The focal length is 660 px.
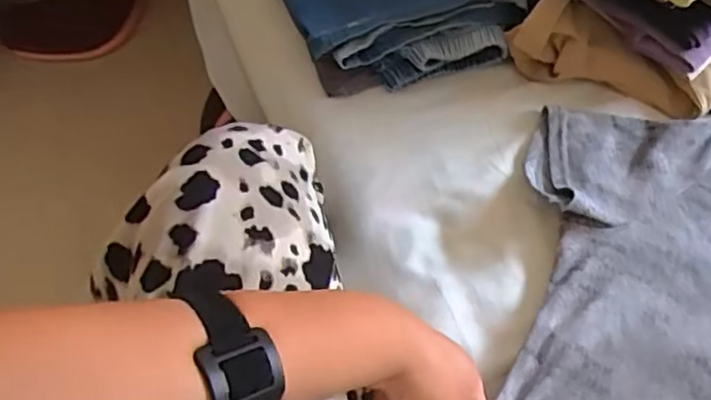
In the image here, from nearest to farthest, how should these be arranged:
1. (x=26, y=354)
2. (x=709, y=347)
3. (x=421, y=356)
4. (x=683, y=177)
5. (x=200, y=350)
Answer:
(x=26, y=354) → (x=200, y=350) → (x=421, y=356) → (x=709, y=347) → (x=683, y=177)

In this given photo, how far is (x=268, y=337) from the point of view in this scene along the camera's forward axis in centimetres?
34.0

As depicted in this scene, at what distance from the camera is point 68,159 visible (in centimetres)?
176.9

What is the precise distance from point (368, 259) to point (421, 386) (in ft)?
0.50

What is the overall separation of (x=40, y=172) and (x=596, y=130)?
1562mm

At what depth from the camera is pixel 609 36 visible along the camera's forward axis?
2.039 ft

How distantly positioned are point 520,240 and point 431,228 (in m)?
0.07

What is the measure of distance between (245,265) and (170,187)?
3.13 inches

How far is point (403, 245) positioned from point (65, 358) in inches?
11.56

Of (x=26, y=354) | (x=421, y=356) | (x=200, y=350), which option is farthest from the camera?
(x=421, y=356)

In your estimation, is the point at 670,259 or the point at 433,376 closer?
the point at 433,376

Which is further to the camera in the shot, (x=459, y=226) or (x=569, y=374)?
(x=459, y=226)

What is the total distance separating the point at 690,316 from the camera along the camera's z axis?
1.561 ft

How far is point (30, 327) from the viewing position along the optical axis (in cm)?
28.8

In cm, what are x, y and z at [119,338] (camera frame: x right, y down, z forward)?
(-9.6, 5.7, 30.0)

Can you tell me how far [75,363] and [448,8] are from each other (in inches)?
17.29

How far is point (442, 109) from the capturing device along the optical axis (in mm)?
597

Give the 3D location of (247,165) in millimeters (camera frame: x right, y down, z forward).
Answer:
(-68, -24, 448)

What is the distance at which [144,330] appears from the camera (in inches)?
12.18

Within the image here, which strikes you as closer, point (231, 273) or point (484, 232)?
point (231, 273)

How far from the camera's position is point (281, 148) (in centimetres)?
46.8

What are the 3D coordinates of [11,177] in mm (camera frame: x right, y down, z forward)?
(-827, -60, 1781)

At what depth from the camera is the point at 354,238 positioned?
1.775ft
